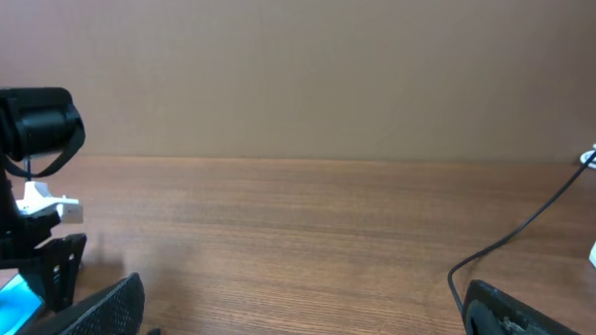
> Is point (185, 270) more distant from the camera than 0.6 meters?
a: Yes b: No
b: No
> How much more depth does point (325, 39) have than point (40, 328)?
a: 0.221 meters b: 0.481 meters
b: 0.481 meters
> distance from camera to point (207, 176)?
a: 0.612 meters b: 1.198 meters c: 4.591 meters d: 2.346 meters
a: 0.612 meters
